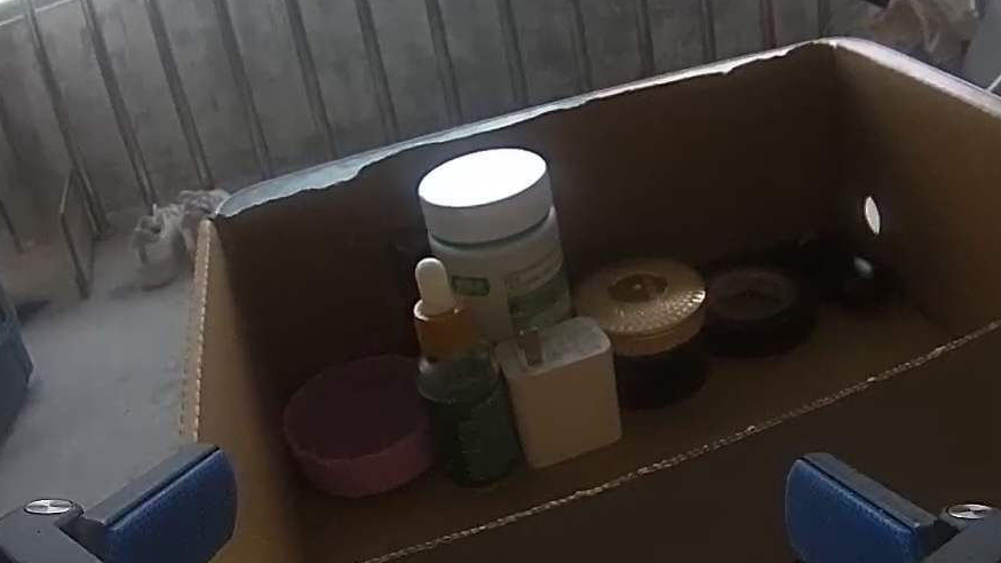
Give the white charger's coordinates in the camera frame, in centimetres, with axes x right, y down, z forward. (2.2, 6.0, 37.6)
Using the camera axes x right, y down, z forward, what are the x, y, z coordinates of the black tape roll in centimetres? (12.4, 2.9, 42.3)
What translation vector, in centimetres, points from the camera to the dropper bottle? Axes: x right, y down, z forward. (-2.3, 5.6, 36.3)
